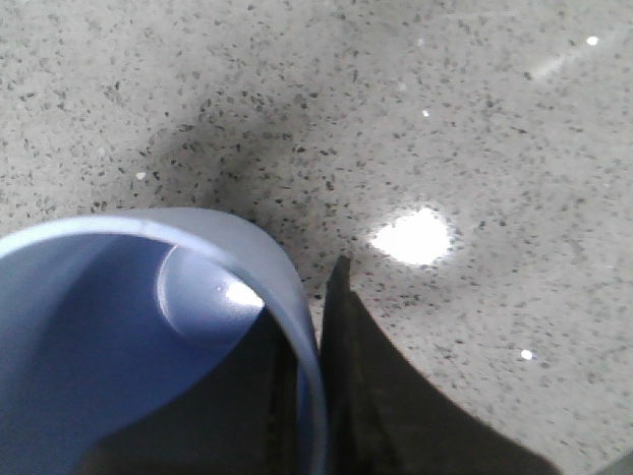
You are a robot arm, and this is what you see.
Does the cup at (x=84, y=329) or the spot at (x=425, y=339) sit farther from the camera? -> the spot at (x=425, y=339)
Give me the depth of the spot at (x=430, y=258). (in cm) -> 19.8 cm
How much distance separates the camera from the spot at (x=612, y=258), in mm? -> 197 mm
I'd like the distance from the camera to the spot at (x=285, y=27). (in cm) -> 19.0 cm
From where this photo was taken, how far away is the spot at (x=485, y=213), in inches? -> 7.7 in
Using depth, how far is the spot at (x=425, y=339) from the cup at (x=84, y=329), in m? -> 0.124 m
